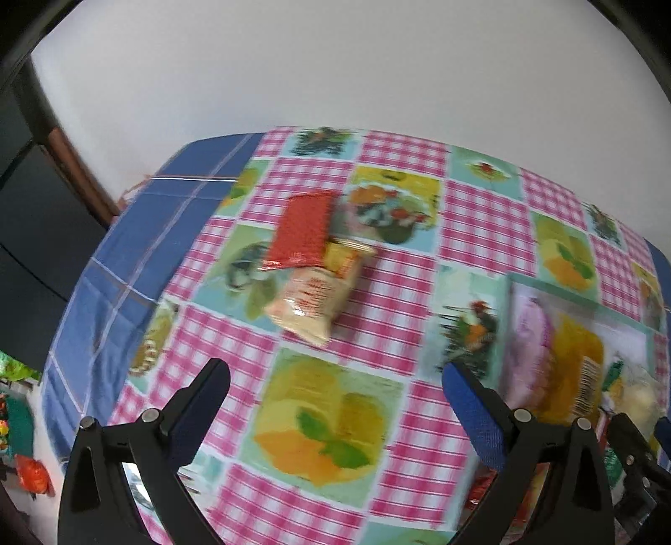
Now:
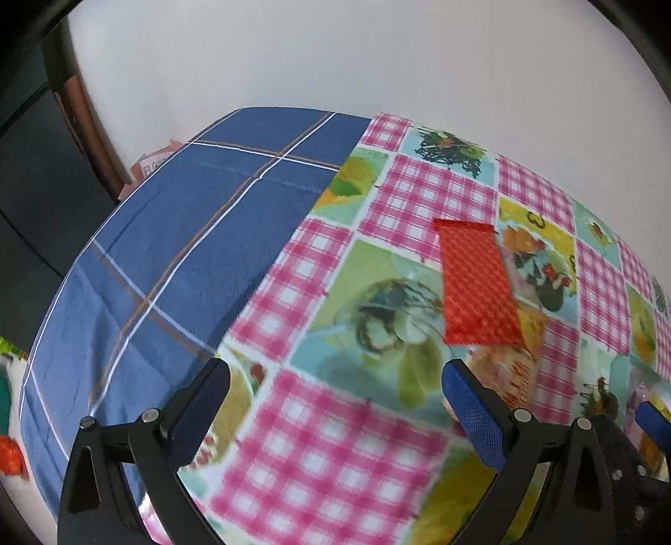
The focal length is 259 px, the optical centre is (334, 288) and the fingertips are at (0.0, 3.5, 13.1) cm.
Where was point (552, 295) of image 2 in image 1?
[397, 232]
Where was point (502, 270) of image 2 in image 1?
[322, 219]
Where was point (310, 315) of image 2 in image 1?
[206, 273]
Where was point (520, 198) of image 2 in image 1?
[379, 162]
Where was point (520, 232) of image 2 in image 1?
[370, 188]
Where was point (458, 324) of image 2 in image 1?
[272, 260]
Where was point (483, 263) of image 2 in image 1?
[308, 218]
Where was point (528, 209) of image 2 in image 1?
[385, 168]
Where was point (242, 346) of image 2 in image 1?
[170, 297]
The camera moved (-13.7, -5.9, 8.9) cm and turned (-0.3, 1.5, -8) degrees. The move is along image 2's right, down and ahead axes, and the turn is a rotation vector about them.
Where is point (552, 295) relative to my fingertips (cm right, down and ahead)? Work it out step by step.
Match in image 1: (397, 232)
Lens distortion: too large to triangulate
Estimated depth ≈ 17.9 cm
Right of the camera ≈ 20.5 cm
Down from the camera ≈ 0.7 cm
Offset = (right, down, depth) - fingertips = (20.5, 0.7, 17.9) - (0.0, 3.5, 13.1) = (20.5, -2.8, 4.8) cm
Is that point where the fingertips would close? no
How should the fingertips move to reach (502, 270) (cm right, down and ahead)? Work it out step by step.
Match in image 1: (322, 219)
Lens distortion: too large to triangulate
Estimated depth ≈ 16.6 cm
Right of the camera ≈ 12.7 cm
Down from the camera ≈ -1.4 cm
Offset = (right, down, depth) - fingertips = (12.7, -1.4, 16.6) - (0.0, 3.5, 13.1) = (12.7, -4.9, 3.5) cm
Is that point where the fingertips would close? no
